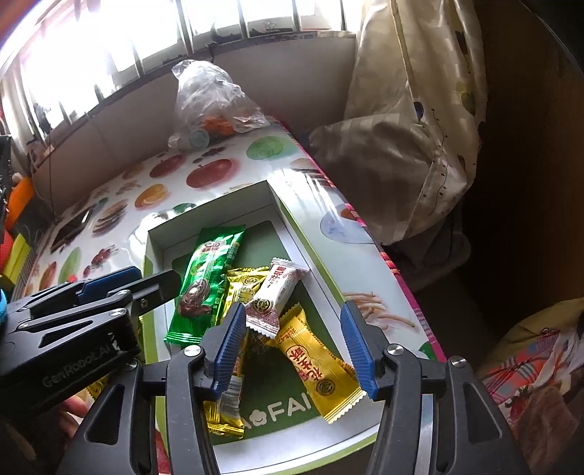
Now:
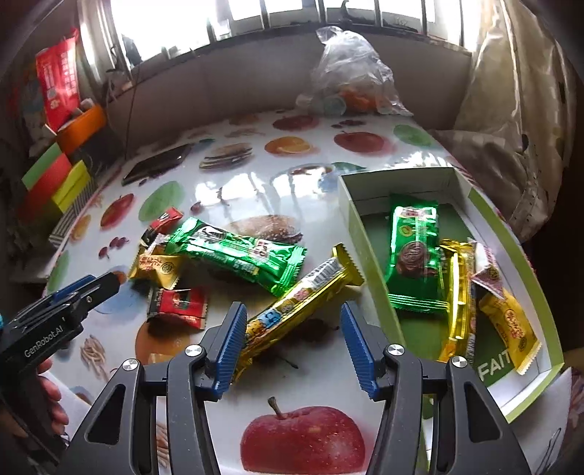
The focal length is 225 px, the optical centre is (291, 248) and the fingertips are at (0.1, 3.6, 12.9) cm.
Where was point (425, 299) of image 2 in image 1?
[200, 336]
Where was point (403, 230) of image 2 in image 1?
[193, 270]
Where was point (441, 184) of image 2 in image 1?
[260, 202]
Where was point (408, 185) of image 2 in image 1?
[217, 216]
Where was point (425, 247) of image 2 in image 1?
[206, 284]
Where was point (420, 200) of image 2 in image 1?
[228, 228]
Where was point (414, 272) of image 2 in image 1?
[191, 311]
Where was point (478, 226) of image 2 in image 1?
[295, 240]
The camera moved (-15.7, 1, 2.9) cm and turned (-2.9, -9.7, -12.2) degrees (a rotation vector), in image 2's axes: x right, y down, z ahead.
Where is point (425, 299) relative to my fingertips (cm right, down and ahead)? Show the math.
Match in image 1: (200, 336)
Lens distortion: too large to triangulate
Depth: about 14.4 cm
Right of the camera: about 10.1 cm
Down from the camera: about 3.8 cm
From the fingertips = (right, down, depth) - fingertips = (10.1, 3.8, 14.4) - (0.1, 3.6, 12.9) = (10.0, 0.2, 1.5) cm
Would the fingertips close on that exact spot? no
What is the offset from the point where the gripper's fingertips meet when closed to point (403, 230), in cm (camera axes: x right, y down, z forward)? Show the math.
Match in image 1: (193, 270)
Lens distortion: too large to triangulate
Depth: about 18.0 cm
Right of the camera: about 9.9 cm
Down from the camera: about -1.6 cm
From the fingertips = (right, down, depth) - fingertips = (9.9, -1.6, 18.0) - (0.1, 3.6, 12.9) = (9.8, -5.2, 5.1) cm
Would the fingertips close on that exact spot? no
